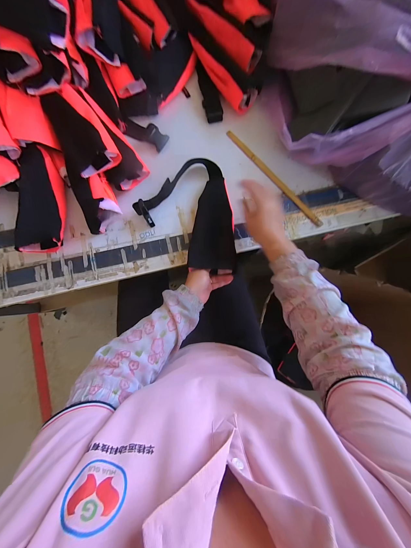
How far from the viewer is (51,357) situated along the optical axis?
1102mm

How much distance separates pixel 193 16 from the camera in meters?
0.450

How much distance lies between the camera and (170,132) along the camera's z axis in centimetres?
50.5

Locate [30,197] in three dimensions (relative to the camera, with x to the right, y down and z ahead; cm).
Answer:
(-37.6, -16.4, 42.1)

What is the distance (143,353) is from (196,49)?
708 millimetres

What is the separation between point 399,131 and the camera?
36.4 cm

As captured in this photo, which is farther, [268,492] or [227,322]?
[227,322]

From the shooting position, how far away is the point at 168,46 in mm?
487

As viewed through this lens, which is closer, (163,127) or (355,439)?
(355,439)

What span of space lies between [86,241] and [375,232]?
1.359m

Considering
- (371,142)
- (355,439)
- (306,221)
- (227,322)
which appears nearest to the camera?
(355,439)

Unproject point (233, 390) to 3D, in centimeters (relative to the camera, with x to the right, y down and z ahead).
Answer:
(3.9, 15.9, 26.7)

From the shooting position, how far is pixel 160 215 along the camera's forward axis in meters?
0.481

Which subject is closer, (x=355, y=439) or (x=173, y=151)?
(x=355, y=439)

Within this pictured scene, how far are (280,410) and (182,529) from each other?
5.74 inches

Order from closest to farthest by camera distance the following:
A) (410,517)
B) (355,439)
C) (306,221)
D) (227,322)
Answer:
(410,517) < (355,439) < (306,221) < (227,322)

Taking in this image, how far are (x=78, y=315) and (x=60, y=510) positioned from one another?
1.150m

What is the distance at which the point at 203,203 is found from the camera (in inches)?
18.40

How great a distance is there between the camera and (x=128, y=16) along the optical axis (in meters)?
0.431

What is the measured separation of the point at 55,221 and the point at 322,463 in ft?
1.866

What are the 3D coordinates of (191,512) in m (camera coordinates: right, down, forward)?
(-0.010, 0.167, 0.138)

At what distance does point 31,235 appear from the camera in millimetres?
417

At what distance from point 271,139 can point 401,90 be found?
0.784 ft
